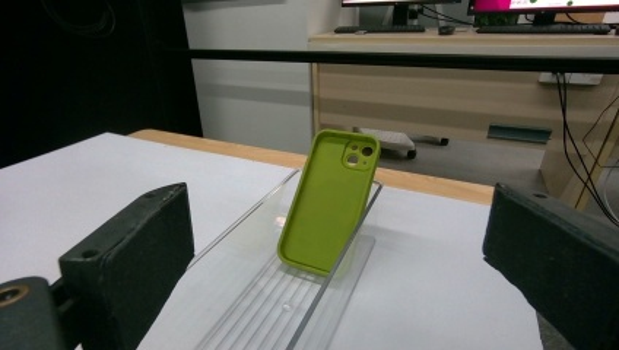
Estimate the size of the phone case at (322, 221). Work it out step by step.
True size ~ 15.2 cm
Edge pixels: (306, 270), (353, 132)
Apparent size = sqrt((353 - 306)**2 + (270 - 132)**2) = 146 px
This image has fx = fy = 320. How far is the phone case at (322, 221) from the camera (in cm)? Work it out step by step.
Depth = focal length * true size / apparent size = 320 * 15.2 / 146 = 33.3 cm
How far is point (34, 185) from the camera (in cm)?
50.0
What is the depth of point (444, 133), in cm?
139.7
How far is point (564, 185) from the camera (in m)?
1.402
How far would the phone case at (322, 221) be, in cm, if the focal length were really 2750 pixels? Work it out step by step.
Depth = focal length * true size / apparent size = 2750 * 15.2 / 146 = 286.3 cm
